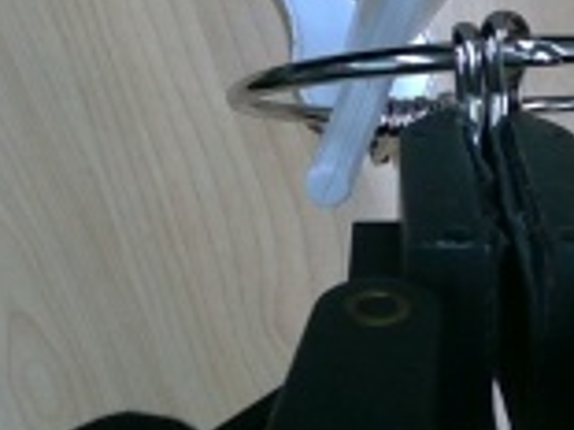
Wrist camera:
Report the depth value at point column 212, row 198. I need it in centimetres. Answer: 33.3 cm.
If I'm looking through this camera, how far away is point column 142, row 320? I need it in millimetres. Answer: 335 mm.
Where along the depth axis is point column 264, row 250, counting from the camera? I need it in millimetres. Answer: 333 mm.
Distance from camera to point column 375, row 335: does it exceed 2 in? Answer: Yes.
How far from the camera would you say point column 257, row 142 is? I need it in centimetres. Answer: 33.1 cm.
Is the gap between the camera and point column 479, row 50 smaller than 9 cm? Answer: No.
